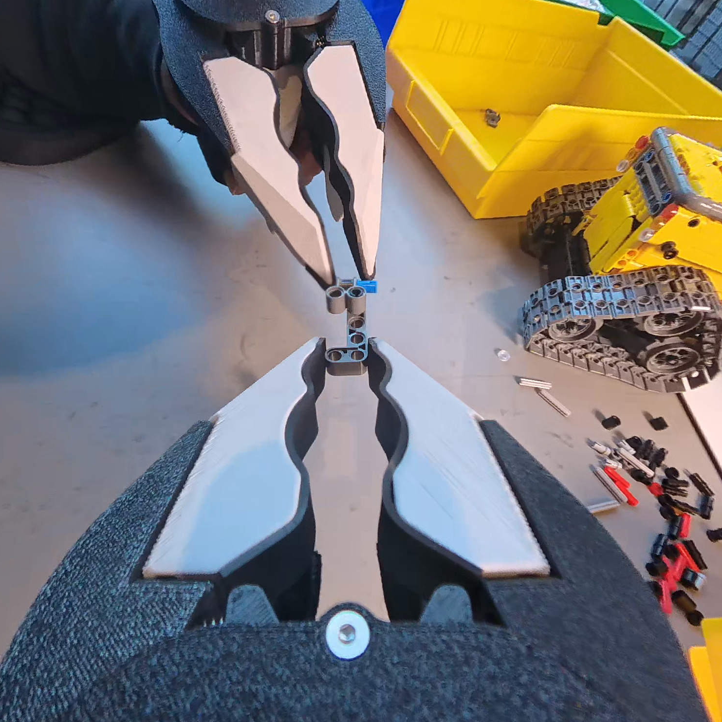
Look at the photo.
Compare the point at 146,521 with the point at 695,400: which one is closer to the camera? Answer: the point at 146,521
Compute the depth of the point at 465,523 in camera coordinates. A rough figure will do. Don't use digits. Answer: seven centimetres
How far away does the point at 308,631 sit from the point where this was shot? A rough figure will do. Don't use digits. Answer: five centimetres
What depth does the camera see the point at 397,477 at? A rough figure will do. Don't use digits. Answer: eight centimetres
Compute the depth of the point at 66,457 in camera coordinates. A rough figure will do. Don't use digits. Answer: seventeen centimetres
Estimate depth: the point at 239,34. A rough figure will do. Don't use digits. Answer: seventeen centimetres
